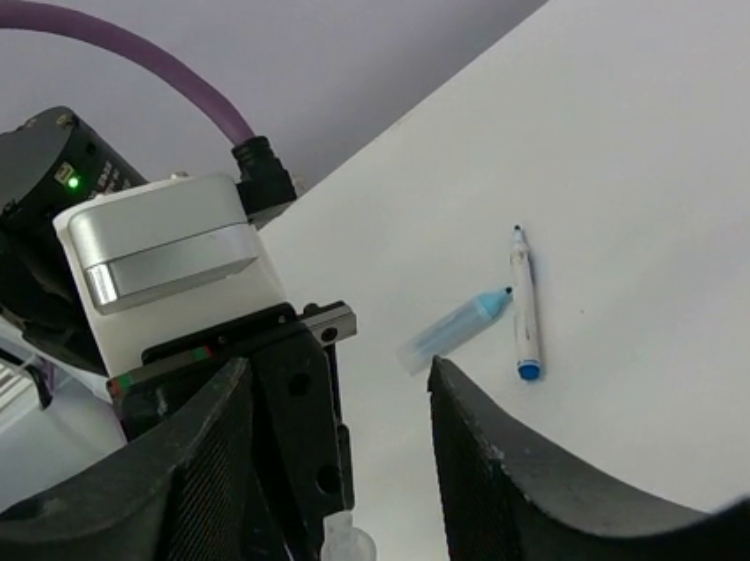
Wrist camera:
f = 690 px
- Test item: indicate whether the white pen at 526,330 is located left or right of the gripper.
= right
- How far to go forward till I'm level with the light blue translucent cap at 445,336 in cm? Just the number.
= 23.2
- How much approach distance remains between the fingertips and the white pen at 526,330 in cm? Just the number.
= 21.0
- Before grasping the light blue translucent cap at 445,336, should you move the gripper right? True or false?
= True
